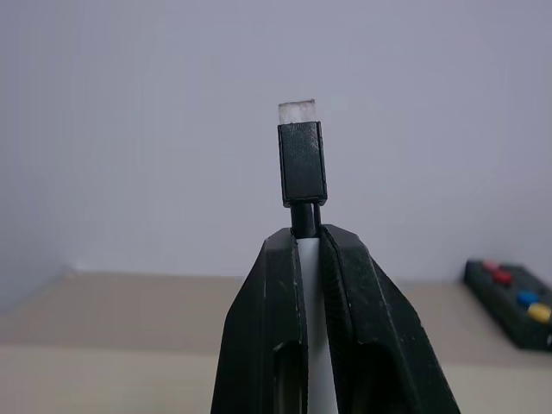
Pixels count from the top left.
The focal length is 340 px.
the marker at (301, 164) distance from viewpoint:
0.100 m
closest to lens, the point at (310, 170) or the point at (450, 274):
the point at (310, 170)
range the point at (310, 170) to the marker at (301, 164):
0.003 m
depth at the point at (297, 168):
0.100 m
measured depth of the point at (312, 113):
0.104 m
